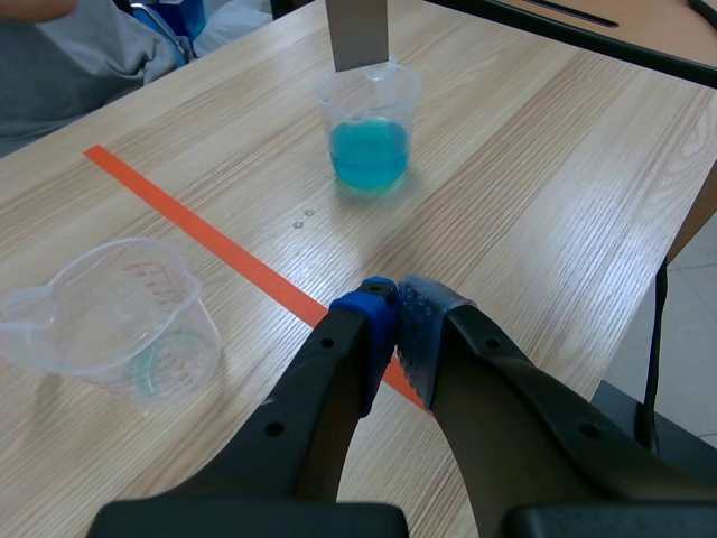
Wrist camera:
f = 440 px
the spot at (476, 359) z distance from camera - 0.073 m
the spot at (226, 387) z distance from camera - 0.313 m
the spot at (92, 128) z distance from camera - 0.502 m
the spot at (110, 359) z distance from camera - 0.319 m
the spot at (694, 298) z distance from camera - 1.175 m
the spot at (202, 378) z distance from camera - 0.306 m
